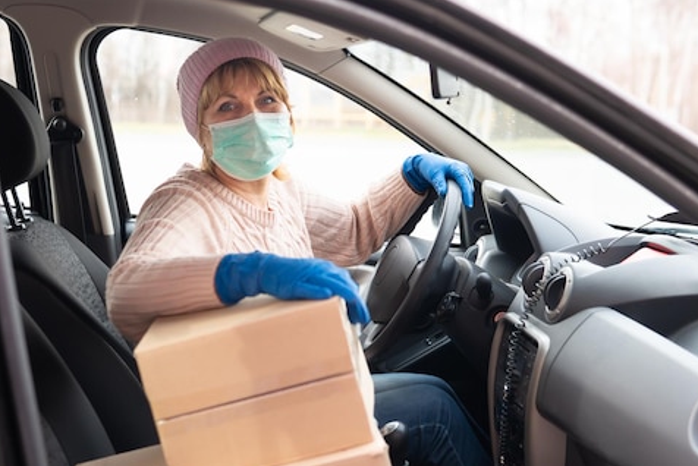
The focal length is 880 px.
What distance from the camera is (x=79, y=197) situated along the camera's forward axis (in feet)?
10.2

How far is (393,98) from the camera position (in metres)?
2.73

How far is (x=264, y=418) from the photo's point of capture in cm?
123

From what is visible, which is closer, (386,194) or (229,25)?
(386,194)

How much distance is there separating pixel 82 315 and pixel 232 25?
3.90ft

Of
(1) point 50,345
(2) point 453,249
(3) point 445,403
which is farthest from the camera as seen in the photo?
(2) point 453,249

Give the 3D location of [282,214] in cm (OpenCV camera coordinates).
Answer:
(-16, -4, 206)

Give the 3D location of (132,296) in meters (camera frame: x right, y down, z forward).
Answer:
(-0.37, 0.11, 1.49)

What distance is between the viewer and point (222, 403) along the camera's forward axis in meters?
1.22

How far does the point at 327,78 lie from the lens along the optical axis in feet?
9.12

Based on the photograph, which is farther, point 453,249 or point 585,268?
point 453,249

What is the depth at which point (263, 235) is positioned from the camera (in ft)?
6.32

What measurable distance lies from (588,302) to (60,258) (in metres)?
1.37

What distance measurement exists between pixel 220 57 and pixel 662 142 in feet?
3.71

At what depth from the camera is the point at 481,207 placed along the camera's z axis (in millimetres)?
2757

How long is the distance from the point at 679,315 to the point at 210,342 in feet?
3.27

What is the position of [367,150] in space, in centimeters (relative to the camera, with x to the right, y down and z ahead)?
(7, -30, 313)

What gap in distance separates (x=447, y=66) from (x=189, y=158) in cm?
119

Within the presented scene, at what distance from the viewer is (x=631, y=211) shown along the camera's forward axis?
2432 mm

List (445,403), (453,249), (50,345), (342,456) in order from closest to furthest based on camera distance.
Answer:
(342,456) → (50,345) → (445,403) → (453,249)

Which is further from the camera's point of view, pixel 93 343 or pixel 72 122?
pixel 72 122

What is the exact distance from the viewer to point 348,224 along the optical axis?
7.48 ft

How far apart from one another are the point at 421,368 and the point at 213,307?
1.24 metres
